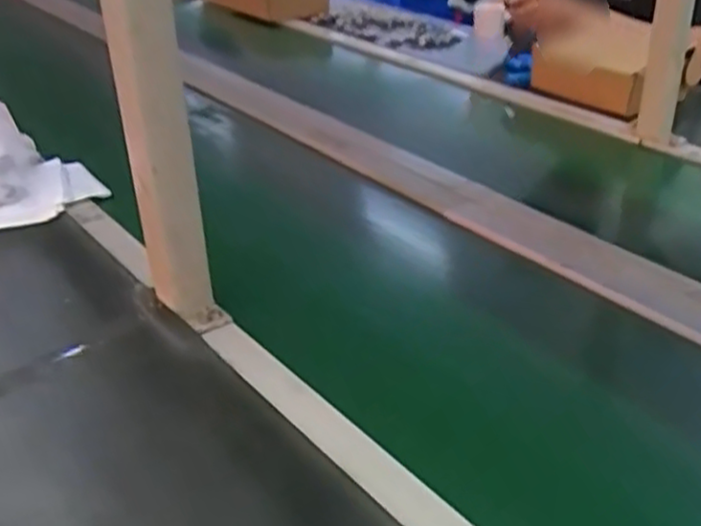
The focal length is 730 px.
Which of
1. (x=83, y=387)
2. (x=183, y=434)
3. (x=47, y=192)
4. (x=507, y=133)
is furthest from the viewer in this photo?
(x=507, y=133)

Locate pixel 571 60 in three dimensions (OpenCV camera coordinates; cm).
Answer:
(51.0, -46.5, 167.4)

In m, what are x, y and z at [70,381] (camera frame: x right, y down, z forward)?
(-0.226, 0.098, 0.615)

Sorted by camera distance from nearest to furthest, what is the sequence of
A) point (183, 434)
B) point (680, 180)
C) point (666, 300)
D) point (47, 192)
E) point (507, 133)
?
1. point (183, 434)
2. point (666, 300)
3. point (47, 192)
4. point (680, 180)
5. point (507, 133)

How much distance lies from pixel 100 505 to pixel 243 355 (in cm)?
17.1

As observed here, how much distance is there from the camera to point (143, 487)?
1.635ft

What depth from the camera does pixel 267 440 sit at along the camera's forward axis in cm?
52.7

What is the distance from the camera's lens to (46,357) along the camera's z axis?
648 mm

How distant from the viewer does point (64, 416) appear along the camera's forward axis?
22.78 inches

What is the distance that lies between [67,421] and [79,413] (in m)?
0.010

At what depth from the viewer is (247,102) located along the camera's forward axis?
1.248 metres

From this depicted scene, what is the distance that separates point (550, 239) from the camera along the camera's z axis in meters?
0.812

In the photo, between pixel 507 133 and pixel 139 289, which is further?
pixel 507 133

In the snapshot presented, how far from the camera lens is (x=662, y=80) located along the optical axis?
1056mm

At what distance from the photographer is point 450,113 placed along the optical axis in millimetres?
1666

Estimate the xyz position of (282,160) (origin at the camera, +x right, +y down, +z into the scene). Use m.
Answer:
(-0.105, -0.162, 1.196)

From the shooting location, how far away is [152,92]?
0.565 m

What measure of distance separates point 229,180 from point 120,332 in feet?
1.891

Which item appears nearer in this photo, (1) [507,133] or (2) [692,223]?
(2) [692,223]

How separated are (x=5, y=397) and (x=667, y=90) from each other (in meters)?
0.950

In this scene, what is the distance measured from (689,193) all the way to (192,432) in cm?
91.1

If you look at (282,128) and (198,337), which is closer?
(198,337)

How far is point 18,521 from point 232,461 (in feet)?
0.451
